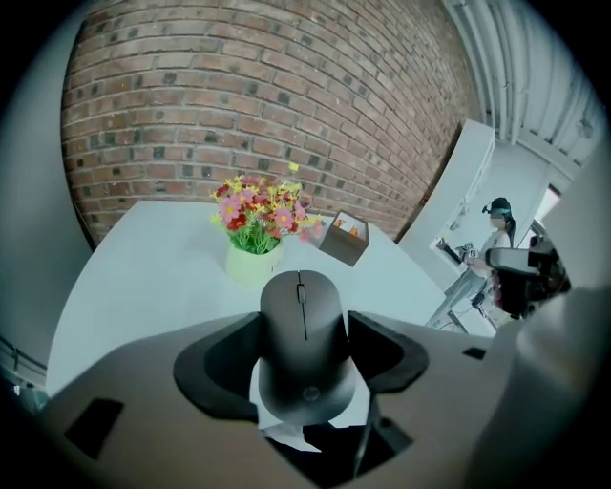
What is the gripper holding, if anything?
It is holding a dark grey computer mouse between its fingers.
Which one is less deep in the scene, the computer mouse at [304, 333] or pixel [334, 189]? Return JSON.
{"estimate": "computer mouse at [304, 333]"}
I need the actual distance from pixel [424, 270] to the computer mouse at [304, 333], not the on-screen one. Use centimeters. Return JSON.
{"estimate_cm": 144.9}
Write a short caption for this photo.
Robot gripper above a white table
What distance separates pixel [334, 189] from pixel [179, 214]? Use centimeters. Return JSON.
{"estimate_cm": 64.5}
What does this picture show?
A gripper holds a dark computer mouse over a white table with a pot of colorful flowers and a small box, in front of a brick wall, while a person stands in the background on the right.
